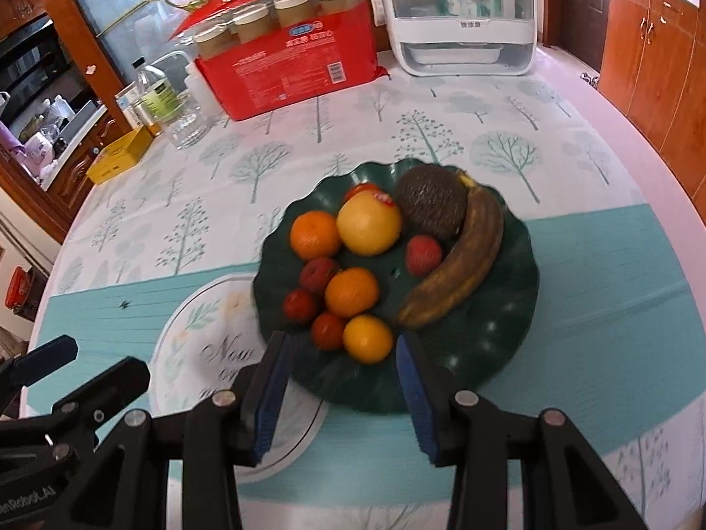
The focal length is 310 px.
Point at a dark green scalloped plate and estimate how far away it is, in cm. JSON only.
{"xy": [493, 345], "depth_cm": 19.0}
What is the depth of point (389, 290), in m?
0.25
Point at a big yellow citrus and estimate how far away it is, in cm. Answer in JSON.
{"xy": [369, 224], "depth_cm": 24.1}
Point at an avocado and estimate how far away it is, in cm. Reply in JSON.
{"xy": [432, 202], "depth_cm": 23.4}
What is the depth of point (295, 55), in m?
0.40
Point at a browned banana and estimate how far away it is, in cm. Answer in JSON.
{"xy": [463, 259], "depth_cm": 21.8}
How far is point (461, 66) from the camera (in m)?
0.42
